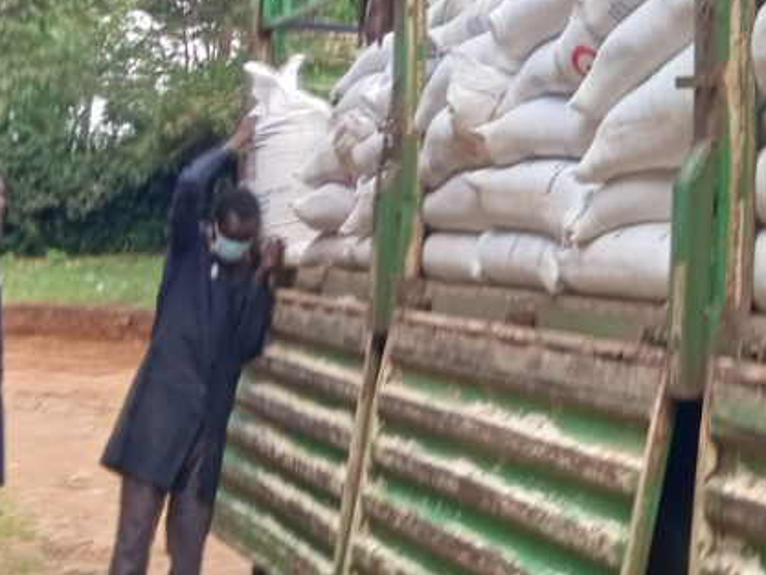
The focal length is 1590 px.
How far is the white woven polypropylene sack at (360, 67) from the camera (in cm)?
494.1
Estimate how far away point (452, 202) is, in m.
3.832
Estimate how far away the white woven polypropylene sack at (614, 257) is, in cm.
294.1
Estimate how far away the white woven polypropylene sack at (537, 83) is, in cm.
345.9
